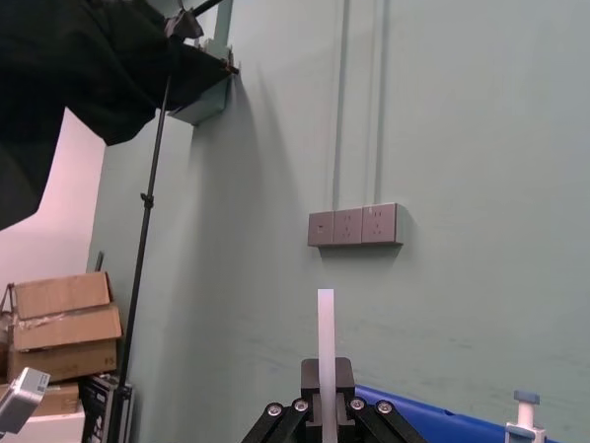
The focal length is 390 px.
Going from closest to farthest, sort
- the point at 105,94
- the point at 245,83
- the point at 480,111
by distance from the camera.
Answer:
1. the point at 480,111
2. the point at 105,94
3. the point at 245,83

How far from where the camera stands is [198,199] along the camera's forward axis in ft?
5.06

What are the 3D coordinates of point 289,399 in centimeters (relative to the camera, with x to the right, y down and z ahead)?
(-1.4, 47.1, 101.3)

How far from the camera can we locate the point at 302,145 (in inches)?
44.96

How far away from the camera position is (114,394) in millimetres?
1180

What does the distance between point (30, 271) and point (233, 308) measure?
67.71 inches

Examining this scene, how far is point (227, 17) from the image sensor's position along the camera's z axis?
160.5cm

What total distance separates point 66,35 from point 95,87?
14.5 centimetres

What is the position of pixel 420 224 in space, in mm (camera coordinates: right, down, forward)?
(267, 7, 821)

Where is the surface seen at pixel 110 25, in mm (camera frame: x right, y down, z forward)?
(-513, -548, 1098)

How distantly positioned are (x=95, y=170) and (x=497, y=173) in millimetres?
2526

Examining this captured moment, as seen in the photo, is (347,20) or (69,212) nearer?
(347,20)

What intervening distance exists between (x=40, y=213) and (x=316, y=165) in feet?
6.69

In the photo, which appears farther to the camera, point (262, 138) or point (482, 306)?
point (262, 138)

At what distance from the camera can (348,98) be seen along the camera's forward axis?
3.404 feet

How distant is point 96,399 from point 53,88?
4.028 ft

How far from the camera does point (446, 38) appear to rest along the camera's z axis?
0.85 meters

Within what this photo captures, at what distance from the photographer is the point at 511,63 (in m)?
0.74

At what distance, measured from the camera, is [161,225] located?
1.76 m

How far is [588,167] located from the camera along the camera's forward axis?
2.034 ft

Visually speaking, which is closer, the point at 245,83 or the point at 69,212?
the point at 245,83

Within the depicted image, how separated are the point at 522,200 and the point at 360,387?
1.563 ft

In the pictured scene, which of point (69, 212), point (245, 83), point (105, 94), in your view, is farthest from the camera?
point (69, 212)
